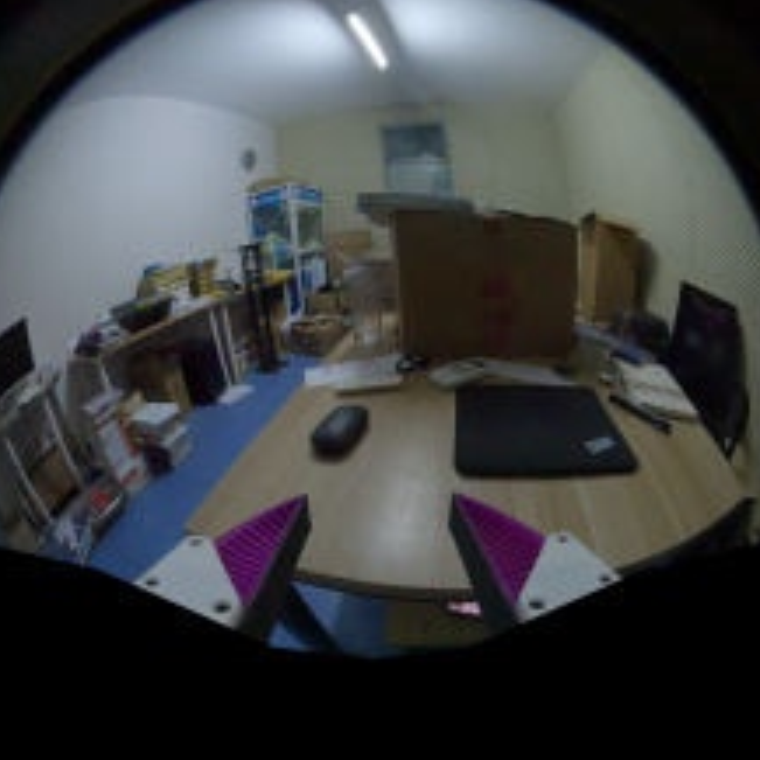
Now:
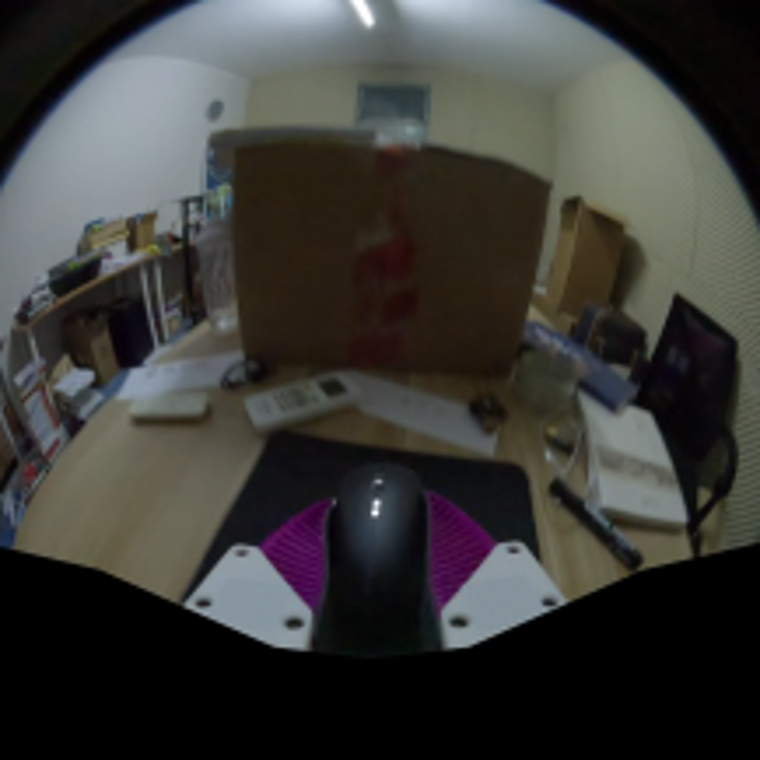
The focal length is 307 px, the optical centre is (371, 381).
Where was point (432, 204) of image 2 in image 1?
[518, 251]
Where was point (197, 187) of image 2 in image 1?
[245, 236]
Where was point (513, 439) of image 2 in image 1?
[583, 380]
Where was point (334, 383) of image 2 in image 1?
[476, 362]
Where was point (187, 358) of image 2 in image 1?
[354, 360]
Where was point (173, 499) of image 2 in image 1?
[411, 424]
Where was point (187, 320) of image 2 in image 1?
[254, 362]
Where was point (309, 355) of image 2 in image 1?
[451, 350]
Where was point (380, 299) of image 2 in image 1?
[494, 310]
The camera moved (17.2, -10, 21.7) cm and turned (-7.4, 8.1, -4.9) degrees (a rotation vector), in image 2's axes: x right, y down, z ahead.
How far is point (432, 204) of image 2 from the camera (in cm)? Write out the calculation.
Match in image 1: (518, 251)
Lens distortion: too large to triangulate
Depth by eye ≈ 30.9 cm
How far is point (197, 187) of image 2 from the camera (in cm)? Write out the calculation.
Match in image 1: (245, 236)
Lens distortion: too large to triangulate
Depth by eye ≈ 241.3 cm
